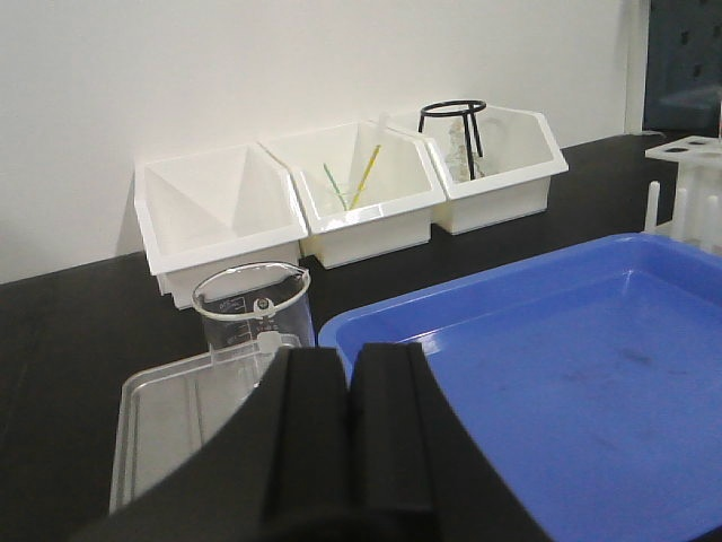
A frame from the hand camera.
Is the camera closer to the surface at x=627, y=228 than to the surface at x=457, y=313?
Answer: no
Report the depth difference of the surface at x=543, y=279 with respect to the surface at x=485, y=392. Measure in centimetres. Number only.
Answer: 9.9
How far back from the lens is the surface at x=527, y=293? Measure in centimetres. Number only.
Answer: 48.4
Determine whether the surface at x=79, y=235 is positioned at a distance of less than 30cm from the camera.
Answer: no
Can you tell if the surface at x=613, y=377 is more than 30cm away from the camera?
Answer: yes
what is distance between the surface at x=613, y=377 and the surface at x=457, y=313
Measure in centimetres. Number only.
Answer: 12.6
